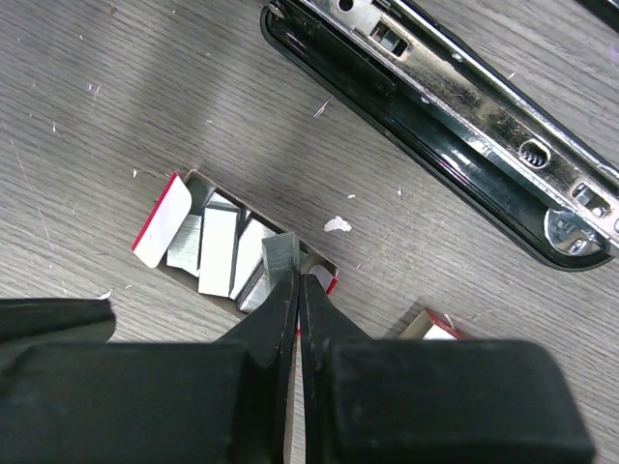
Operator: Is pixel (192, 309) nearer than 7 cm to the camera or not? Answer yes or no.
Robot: No
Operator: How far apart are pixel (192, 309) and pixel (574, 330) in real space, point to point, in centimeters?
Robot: Straight line: 16.5 cm.
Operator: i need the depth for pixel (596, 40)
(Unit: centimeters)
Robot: 13.0 cm.
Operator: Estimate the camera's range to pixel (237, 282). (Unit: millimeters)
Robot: I'd say 156 mm.
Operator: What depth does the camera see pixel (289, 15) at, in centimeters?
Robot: 11.1 cm, roughly.
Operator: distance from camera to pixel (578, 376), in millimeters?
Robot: 167 mm, roughly.
